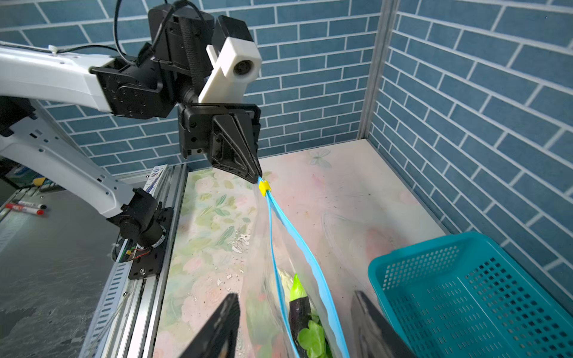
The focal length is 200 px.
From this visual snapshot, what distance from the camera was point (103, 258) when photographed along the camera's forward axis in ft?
1.73

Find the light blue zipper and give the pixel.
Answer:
(297, 242)

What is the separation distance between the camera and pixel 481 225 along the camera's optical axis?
0.47m

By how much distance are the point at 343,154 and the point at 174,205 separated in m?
0.61

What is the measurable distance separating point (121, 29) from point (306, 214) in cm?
64.7

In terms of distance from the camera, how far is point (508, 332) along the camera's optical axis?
1.217 ft

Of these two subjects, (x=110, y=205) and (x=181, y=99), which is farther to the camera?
(x=110, y=205)

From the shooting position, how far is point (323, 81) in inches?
27.38

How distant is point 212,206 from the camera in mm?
625

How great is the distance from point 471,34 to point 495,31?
46mm

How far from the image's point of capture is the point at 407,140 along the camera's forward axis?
2.114 feet

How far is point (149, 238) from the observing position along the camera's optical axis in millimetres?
509

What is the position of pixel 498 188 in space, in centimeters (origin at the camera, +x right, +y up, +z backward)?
(42.8, -0.1, -41.8)

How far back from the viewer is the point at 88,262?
0.52m

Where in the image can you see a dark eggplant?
(299, 309)

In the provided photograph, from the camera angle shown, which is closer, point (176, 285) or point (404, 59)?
point (176, 285)

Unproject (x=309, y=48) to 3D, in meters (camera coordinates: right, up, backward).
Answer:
(0.055, 0.400, -0.620)

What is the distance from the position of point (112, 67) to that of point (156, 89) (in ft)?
0.19

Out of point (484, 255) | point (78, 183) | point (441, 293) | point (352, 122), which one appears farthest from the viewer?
point (352, 122)
